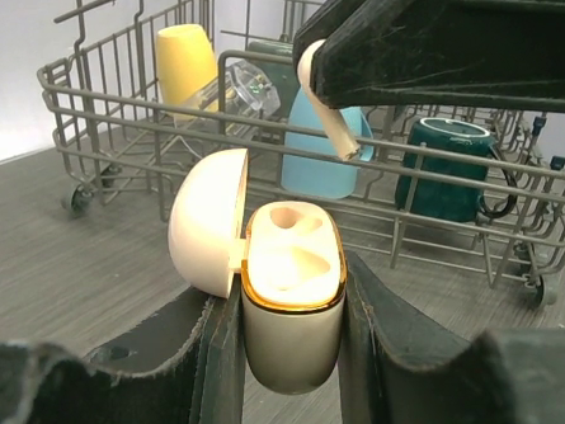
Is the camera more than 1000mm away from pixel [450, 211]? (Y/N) N
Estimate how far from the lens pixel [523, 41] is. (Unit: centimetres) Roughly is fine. 11cm
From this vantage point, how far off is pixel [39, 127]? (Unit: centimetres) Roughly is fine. 67cm
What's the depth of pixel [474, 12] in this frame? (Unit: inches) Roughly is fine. 4in
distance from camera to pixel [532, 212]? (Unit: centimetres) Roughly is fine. 53cm
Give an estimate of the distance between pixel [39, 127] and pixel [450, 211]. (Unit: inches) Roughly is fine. 21in
